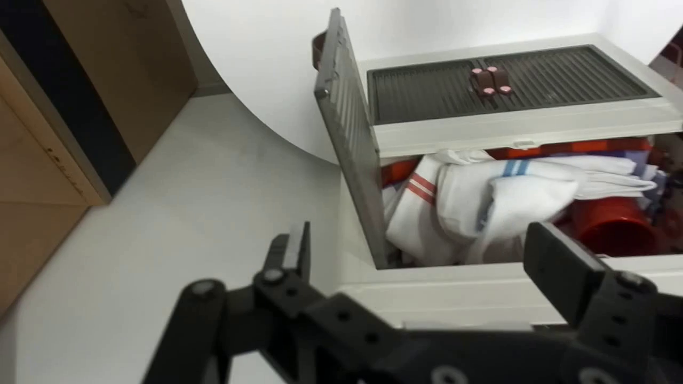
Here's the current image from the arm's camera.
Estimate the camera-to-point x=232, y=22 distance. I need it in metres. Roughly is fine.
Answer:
Close to 0.73 metres.
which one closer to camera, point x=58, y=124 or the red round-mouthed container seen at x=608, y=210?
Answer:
The red round-mouthed container seen at x=608, y=210 is nearer.
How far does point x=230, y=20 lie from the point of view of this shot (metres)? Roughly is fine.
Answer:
Somewhere near 0.73 metres.
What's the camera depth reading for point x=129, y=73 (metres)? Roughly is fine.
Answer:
Estimated at 1.15 metres.
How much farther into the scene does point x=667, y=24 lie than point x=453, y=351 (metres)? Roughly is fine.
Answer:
Around 0.61 metres deeper.
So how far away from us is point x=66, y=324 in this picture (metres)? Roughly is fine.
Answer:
Its depth is about 0.75 metres.
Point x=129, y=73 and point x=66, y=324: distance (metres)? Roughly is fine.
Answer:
My estimate is 0.73 metres.
